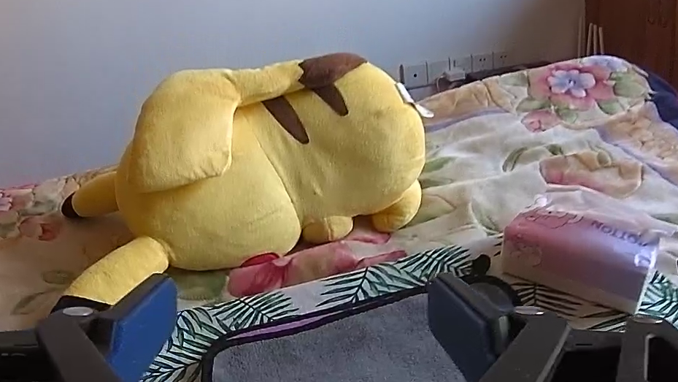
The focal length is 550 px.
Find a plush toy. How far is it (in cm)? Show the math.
Pixel: (237, 163)
Opposite edges: (209, 70), (257, 254)
Size in pixels = sqrt((257 - 209)^2 + (254 - 70)^2) = 190 px
Actual size ≈ 22.1 cm
Distance = focal length * actual size / size in pixels = 550 * 22.1 / 190 = 64.0 cm
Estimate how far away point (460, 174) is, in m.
0.77
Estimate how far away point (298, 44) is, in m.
1.64
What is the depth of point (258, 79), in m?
0.63
